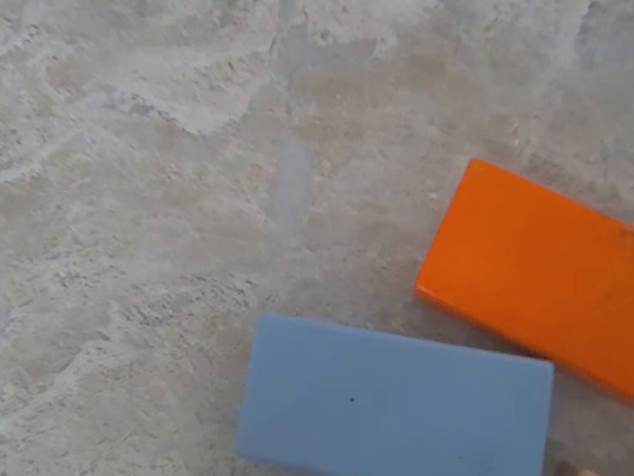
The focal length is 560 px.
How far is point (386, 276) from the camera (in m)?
0.134
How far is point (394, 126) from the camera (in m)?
0.139
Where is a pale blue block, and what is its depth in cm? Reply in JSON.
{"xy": [416, 416], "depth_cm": 11.4}
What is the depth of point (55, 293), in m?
0.146
